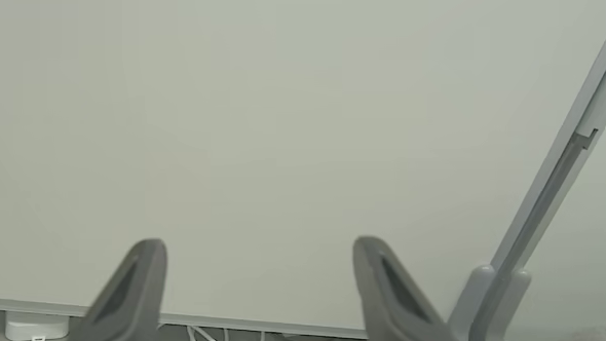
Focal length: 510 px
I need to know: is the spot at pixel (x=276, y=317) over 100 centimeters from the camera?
No
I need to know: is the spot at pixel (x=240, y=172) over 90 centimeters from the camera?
No
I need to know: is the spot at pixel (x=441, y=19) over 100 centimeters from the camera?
No
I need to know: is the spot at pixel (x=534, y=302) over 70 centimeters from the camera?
Yes
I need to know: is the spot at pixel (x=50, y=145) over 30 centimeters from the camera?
Yes
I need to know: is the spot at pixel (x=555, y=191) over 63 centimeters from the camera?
Yes
